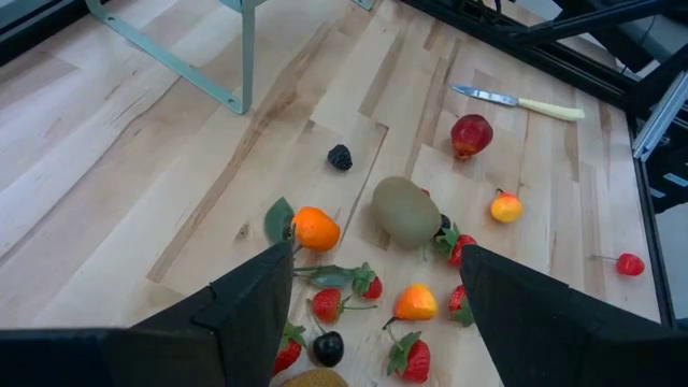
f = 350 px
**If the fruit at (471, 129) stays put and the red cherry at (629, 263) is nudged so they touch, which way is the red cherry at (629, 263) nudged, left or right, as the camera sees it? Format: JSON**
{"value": "left"}

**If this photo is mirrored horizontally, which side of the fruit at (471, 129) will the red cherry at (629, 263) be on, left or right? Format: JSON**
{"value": "left"}

